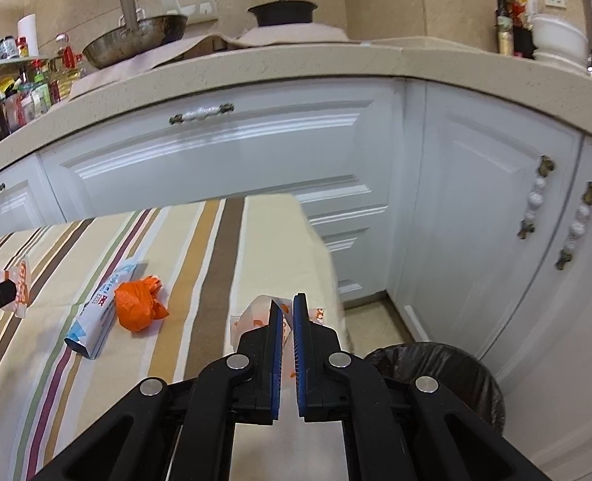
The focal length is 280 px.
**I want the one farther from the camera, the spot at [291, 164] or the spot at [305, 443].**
The spot at [291, 164].

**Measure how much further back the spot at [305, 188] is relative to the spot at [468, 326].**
Roughly 5.4 in.

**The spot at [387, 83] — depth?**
Roughly 19.2 in.

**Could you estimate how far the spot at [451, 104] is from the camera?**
Roughly 15.4 in.

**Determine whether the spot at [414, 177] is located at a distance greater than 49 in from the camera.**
No.

